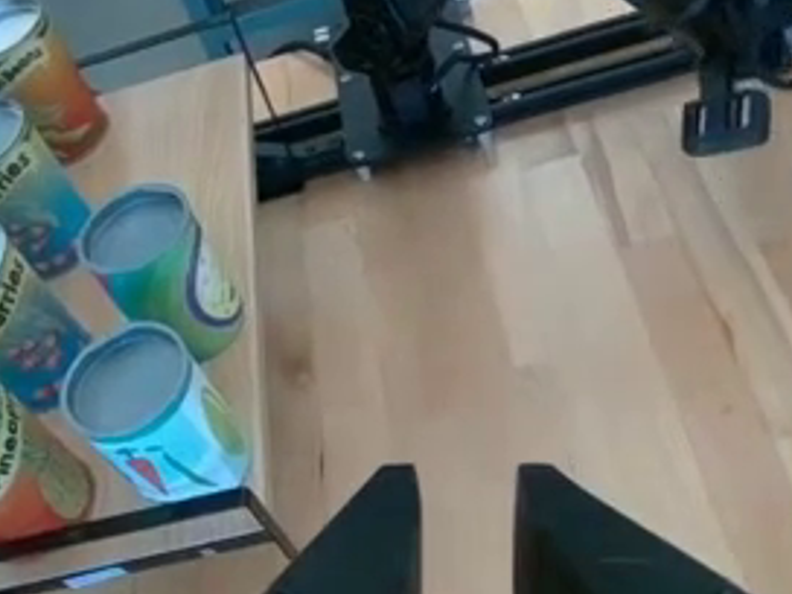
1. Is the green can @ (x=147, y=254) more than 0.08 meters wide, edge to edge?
No
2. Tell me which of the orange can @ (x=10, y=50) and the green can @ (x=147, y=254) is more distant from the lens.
The more distant is the orange can.
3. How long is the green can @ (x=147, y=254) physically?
Around 10.2 centimeters long.
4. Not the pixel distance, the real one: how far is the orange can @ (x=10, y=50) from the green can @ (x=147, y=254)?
I get 22.9 centimeters.
